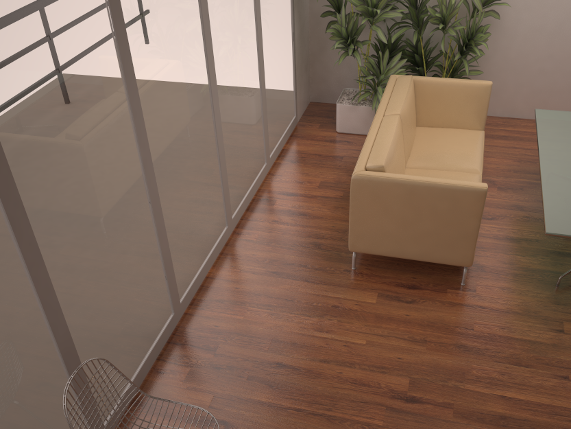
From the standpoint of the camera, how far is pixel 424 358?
3.68 m

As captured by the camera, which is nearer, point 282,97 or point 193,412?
point 193,412

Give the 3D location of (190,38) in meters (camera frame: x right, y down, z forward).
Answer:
(-0.57, -1.05, 3.75)

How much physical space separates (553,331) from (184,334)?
7.83ft

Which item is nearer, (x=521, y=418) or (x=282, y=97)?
(x=521, y=418)

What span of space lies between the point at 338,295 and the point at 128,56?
210cm

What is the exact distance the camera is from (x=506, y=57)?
6.11 meters

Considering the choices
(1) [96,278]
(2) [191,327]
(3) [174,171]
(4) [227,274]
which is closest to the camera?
(1) [96,278]

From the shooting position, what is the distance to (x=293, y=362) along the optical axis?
369cm

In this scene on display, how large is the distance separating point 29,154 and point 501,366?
2847mm

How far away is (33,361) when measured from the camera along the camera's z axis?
2.57 meters

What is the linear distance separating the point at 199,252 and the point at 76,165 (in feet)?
5.33

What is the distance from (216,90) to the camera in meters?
4.20

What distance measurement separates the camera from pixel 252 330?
394cm

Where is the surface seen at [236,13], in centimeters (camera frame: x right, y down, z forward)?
(-35, -142, 442)

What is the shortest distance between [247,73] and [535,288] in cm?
266

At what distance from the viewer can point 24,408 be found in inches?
99.9

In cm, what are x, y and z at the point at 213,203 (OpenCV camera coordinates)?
(-52, -8, 441)

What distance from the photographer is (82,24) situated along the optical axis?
269 centimetres

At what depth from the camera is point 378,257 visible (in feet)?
14.9

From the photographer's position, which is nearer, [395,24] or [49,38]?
[49,38]

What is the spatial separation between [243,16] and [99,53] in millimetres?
1960

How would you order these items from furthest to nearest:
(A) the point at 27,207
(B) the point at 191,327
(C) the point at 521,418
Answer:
(B) the point at 191,327 → (C) the point at 521,418 → (A) the point at 27,207
